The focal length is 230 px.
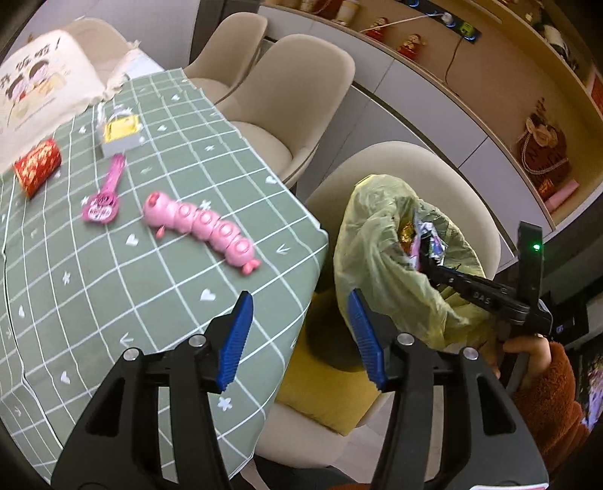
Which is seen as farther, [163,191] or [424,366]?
[163,191]

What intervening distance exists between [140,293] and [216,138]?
0.254m

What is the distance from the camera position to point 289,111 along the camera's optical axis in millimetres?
785

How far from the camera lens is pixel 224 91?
0.984m

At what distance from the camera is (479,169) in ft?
1.921

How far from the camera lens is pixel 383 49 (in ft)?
1.913

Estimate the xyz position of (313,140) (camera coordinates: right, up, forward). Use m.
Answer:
(0.051, 0.349, 0.758)

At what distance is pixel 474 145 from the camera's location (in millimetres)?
559

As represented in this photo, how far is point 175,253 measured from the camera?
0.221 meters

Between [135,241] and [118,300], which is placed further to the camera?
[135,241]

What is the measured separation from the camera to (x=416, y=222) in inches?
11.95

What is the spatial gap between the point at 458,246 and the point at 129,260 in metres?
0.467

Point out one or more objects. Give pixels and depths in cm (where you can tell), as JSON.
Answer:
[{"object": "pink wand", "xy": [106, 192], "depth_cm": 20.2}, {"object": "yellow cushion", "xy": [324, 392], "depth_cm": 38.3}, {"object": "yellow-green trash bag", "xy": [381, 241], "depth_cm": 22.5}, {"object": "yellow-white box", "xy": [121, 135], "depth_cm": 23.4}, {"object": "green checked cloth", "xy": [94, 302]}, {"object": "red can", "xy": [38, 165]}]

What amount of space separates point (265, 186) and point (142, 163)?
0.183 meters

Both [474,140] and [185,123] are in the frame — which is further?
[474,140]

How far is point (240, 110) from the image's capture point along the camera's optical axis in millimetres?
864

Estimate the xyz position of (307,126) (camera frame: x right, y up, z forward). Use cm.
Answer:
(3.1, 41.1, 76.4)

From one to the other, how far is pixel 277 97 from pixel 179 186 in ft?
2.343
